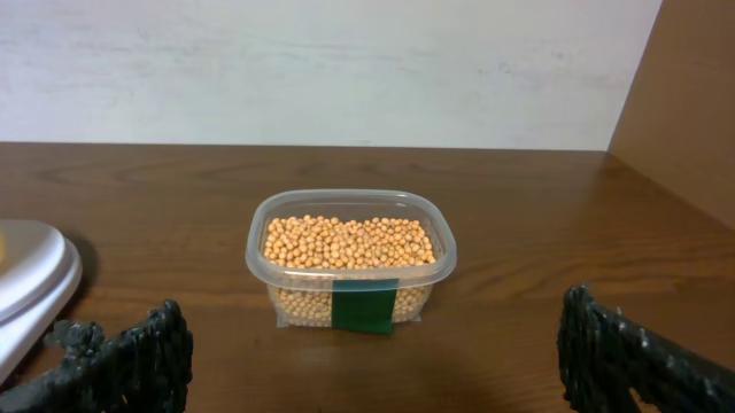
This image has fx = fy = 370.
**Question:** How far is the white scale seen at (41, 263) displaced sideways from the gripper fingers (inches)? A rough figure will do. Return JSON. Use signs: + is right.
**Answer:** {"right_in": -10}

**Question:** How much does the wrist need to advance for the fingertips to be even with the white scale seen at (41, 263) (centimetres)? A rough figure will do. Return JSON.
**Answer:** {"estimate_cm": 17}

